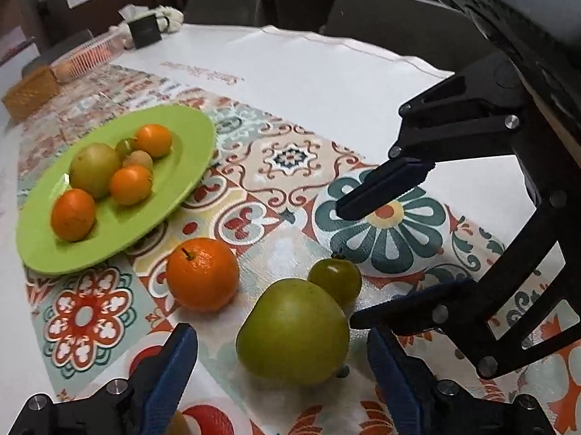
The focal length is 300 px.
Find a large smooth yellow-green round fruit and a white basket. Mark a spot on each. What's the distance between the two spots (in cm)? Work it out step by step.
Large smooth yellow-green round fruit: pixel (294, 336), depth ≈ 10.8 cm
White basket: pixel (102, 49), depth ≈ 58.7 cm
Offset in the image plane ≈ 79.1 cm
Depth offset = 58.7 − 10.8 = 47.9 cm
Straight-line distance = √(offset in the image plane² + depth offset²) = √(79.1² + 47.9²) = 92.5 cm
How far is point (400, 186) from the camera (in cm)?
13.8
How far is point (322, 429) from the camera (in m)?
0.123
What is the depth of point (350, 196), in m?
0.151
